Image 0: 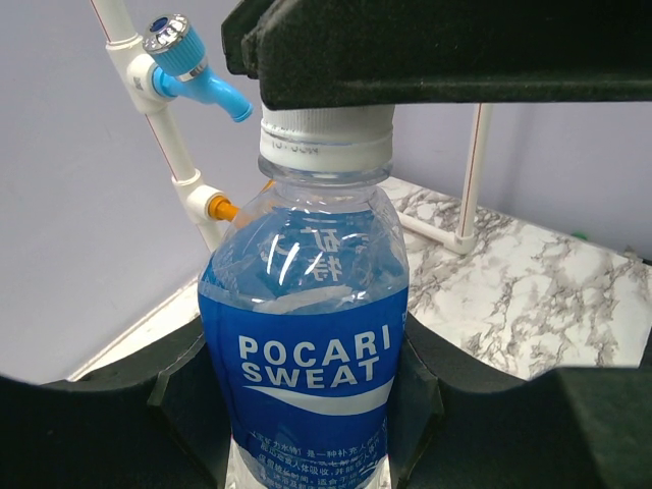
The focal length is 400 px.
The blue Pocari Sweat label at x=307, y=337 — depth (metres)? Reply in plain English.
The distance between the camera and the blue Pocari Sweat label at x=307, y=337 comes out to 0.088 meters.

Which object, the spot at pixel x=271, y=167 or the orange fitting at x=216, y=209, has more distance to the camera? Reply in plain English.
Of the spot at pixel x=271, y=167 and the orange fitting at x=216, y=209, the more distant from the viewpoint is the orange fitting at x=216, y=209.

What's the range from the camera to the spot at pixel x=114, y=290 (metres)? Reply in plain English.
The camera sees the spot at pixel x=114, y=290 at a depth of 0.684 meters.

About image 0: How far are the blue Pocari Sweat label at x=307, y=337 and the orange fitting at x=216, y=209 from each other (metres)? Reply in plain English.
distance from the blue Pocari Sweat label at x=307, y=337 to the orange fitting at x=216, y=209 is roughly 0.395 meters

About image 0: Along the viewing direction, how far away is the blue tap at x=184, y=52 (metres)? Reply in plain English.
The photo places the blue tap at x=184, y=52 at a depth of 0.289 meters.

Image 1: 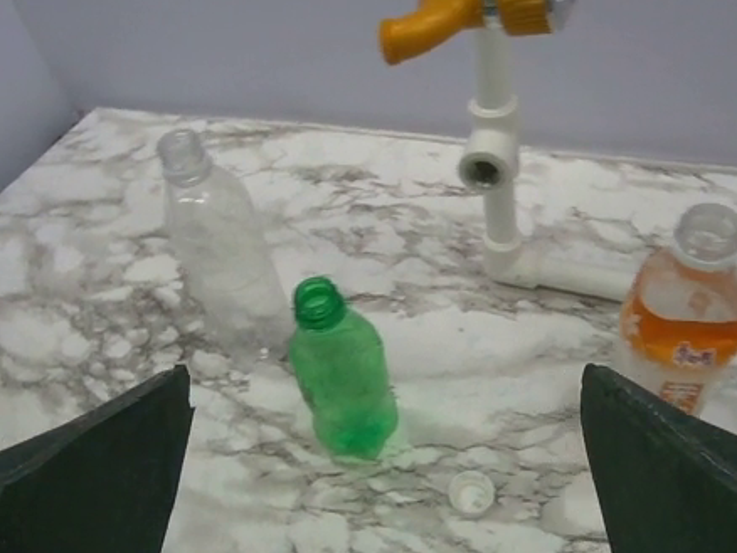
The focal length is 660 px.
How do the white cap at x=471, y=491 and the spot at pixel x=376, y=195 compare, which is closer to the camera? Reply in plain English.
Between the white cap at x=471, y=491 and the spot at pixel x=376, y=195, the one that comes first in depth is the white cap at x=471, y=491.

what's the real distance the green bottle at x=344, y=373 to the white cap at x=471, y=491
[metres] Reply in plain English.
The segment joining the green bottle at x=344, y=373 and the white cap at x=471, y=491 has a length of 0.130 meters.

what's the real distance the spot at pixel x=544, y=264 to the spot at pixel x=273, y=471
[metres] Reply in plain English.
The segment joining the spot at pixel x=544, y=264 and the spot at pixel x=273, y=471 has a length of 0.272 meters.

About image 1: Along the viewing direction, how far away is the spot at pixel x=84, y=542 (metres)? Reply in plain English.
As far as I can tell, the spot at pixel x=84, y=542 is 0.104 meters from the camera.

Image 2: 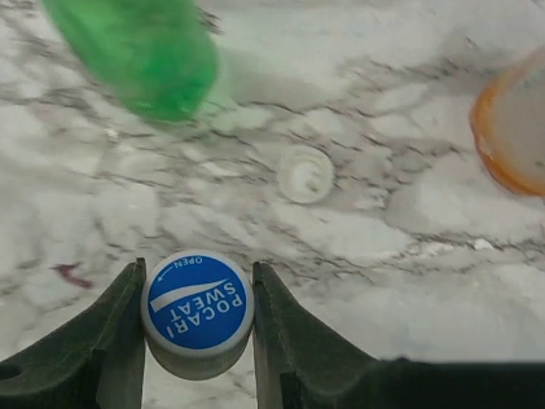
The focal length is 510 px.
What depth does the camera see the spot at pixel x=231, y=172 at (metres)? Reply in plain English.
The estimated depth of the spot at pixel x=231, y=172 from the camera is 0.293 meters.

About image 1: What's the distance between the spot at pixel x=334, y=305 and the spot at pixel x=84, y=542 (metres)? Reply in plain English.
Taking depth into account, the spot at pixel x=334, y=305 and the spot at pixel x=84, y=542 are 0.281 meters apart.

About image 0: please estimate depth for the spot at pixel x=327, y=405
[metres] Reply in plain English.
From the lens, the spot at pixel x=327, y=405 is about 0.097 meters away.

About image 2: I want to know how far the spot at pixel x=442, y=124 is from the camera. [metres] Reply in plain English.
The camera sees the spot at pixel x=442, y=124 at a depth of 0.287 meters.

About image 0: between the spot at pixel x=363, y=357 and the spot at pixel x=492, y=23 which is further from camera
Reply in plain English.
Comparing how far the spot at pixel x=363, y=357 and the spot at pixel x=492, y=23 are from the camera, the farther is the spot at pixel x=363, y=357.

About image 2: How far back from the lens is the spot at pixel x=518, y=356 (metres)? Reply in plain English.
The estimated depth of the spot at pixel x=518, y=356 from the camera is 0.271 meters.

